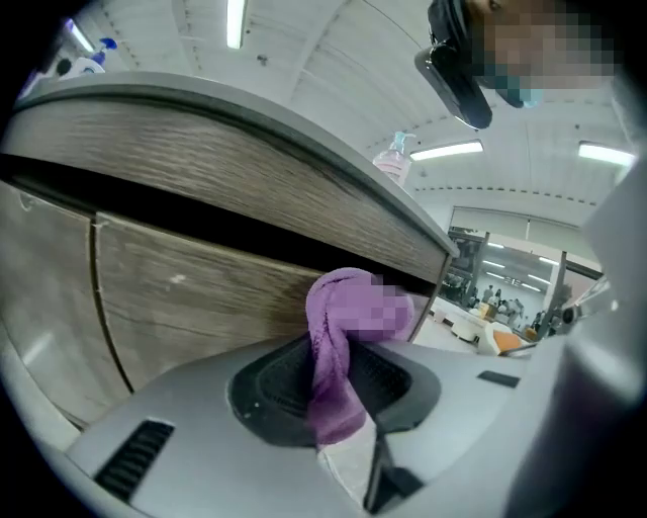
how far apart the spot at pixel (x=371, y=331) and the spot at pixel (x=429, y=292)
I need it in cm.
18.4 cm.
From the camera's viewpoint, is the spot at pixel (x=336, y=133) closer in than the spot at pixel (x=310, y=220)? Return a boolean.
False
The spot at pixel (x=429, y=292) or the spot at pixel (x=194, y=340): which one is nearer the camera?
The spot at pixel (x=194, y=340).
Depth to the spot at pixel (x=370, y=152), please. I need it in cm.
285.6 cm.
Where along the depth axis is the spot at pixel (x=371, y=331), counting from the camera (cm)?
8.5 cm.
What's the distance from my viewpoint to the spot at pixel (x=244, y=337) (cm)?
10.3 cm.
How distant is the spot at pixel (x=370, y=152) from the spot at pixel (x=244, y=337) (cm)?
377.8 cm.
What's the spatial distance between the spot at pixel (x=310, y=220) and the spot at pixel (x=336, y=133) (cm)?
363.1 cm.
